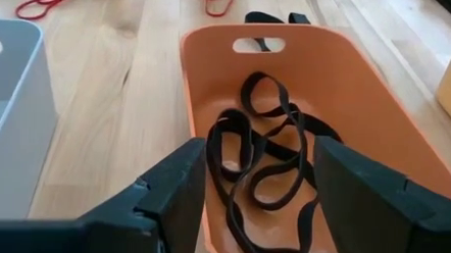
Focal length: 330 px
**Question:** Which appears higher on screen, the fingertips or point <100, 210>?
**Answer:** the fingertips

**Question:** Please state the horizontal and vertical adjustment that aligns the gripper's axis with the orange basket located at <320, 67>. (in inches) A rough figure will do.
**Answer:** right by 3 inches; down by 1 inch

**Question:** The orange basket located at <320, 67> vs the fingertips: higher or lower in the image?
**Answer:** higher

